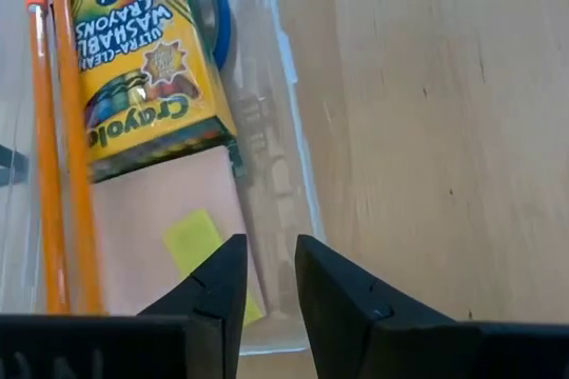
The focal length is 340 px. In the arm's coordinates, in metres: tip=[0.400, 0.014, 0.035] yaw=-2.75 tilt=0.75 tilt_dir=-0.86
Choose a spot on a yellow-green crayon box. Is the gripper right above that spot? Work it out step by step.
Yellow-green crayon box: pixel (157, 114)
Where the gripper would land: (291, 268)
Offset right in the picture ≈ -0.047 m
Offset up in the picture ≈ 0.060 m
Picture right, in the arm's axes = (cos(yaw), sin(yaw)) = (cos(-2.75), sin(-2.75)) = (-0.924, -0.382)
Picture up, in the arm's axes = (-sin(yaw), cos(yaw)) = (0.382, -0.924)
Move = offset right × picture right + offset up × picture up = -0.047 × (-0.924, -0.382) + 0.060 × (0.382, -0.924) = (0.066, -0.037) m
Goal = tip + move = (0.400, 0.014) + (0.066, -0.037) = (0.466, -0.023) m
Distance to move = √(0.066² + (-0.037)²) = 0.076 m
Lined up (within 0.02 m)? 0.076 ≥ 0.02, so no
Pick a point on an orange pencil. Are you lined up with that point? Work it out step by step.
Orange pencil: pixel (44, 121)
Where the gripper would land: (291, 268)
Offset right in the picture ≈ -0.104 m
Offset up in the picture ≈ 0.066 m
Picture right, in the arm's axes = (cos(yaw), sin(yaw)) = (cos(-2.75), sin(-2.75)) = (-0.924, -0.382)
Picture up, in the arm's axes = (-sin(yaw), cos(yaw)) = (0.382, -0.924)
Move = offset right × picture right + offset up × picture up = -0.104 × (-0.924, -0.382) + 0.066 × (0.382, -0.924) = (0.121, -0.021) m
Goal = tip + move = (0.400, 0.014) + (0.121, -0.021) = (0.521, -0.007) m
Distance to move = √(0.121² + (-0.021)²) = 0.123 m
Lined up (within 0.02 m)? 0.123 ≥ 0.02, so no
